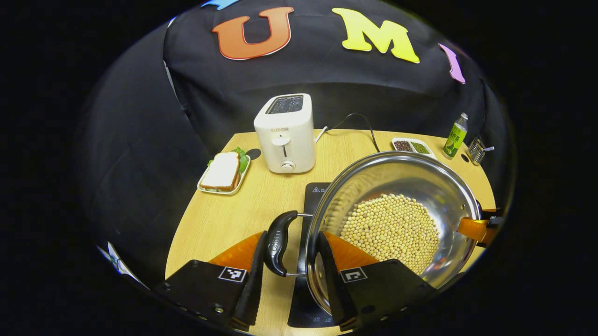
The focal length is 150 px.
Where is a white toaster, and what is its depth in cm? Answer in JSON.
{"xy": [283, 122], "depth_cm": 25.4}
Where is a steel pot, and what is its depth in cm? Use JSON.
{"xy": [393, 171], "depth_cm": 18.6}
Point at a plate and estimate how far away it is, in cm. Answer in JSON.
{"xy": [202, 189], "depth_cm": 31.6}
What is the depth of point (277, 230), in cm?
12.9
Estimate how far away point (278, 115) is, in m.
0.267
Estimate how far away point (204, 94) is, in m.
0.436
